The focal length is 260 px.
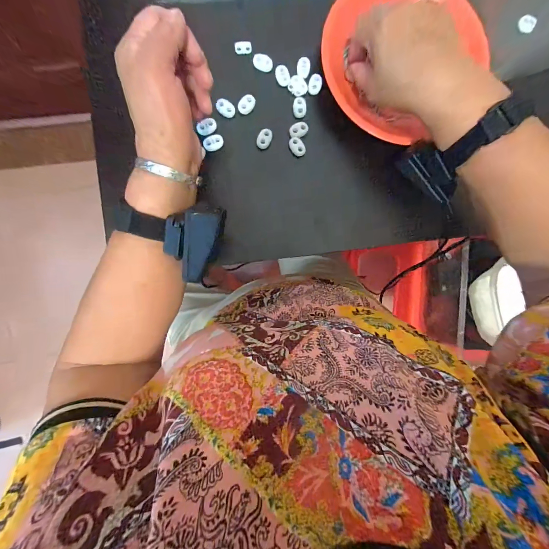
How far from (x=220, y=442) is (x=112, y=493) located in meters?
0.066

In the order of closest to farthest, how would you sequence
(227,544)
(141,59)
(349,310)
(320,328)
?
(227,544)
(141,59)
(320,328)
(349,310)

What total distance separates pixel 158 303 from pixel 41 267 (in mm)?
1538

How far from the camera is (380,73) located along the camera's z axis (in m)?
0.243

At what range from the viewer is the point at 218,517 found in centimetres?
13.6

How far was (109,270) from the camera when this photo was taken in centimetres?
22.6

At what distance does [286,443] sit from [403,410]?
7.9 cm

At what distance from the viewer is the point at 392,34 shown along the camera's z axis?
22.7 centimetres

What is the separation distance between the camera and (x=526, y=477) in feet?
0.423

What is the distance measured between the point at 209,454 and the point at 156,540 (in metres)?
0.045

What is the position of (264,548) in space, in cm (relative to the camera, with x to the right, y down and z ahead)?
(-0.5, 13.4, 12.7)

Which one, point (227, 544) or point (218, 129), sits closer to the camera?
point (227, 544)

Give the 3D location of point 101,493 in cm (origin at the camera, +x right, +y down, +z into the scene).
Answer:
(-10.1, 12.7, 15.1)

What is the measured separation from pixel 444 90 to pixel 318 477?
12.33 inches

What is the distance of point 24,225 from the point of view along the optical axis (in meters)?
1.292

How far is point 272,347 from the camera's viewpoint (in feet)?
0.735

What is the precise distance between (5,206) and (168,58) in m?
1.573

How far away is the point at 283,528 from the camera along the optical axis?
0.443 feet

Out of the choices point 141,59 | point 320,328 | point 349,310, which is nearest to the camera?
point 141,59

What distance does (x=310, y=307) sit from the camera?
29.8cm

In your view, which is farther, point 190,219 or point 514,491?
point 190,219

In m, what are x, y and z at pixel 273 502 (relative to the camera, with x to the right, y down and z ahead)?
(-0.001, 0.126, 0.143)

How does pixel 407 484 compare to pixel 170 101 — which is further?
pixel 170 101
